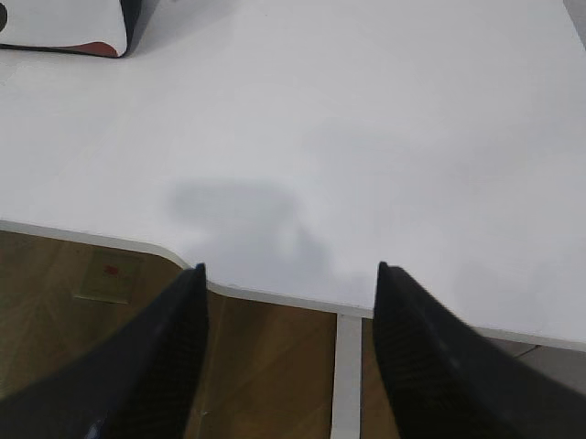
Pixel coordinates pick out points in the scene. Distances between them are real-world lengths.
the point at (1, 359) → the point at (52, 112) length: 897 mm
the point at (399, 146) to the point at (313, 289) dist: 182 mm
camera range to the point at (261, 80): 467 mm
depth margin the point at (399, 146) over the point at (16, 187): 96 mm
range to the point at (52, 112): 399 mm
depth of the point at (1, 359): 1033 mm
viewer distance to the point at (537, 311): 376 mm
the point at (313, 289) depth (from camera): 352 mm
